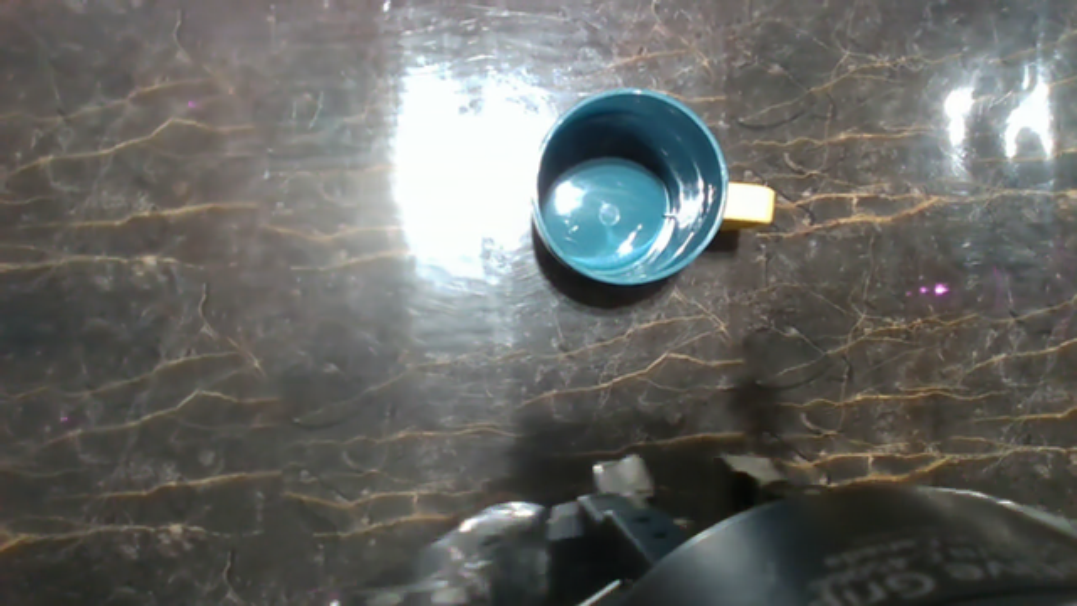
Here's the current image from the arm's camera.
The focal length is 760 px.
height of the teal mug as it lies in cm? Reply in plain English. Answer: I'd say 10.1 cm.
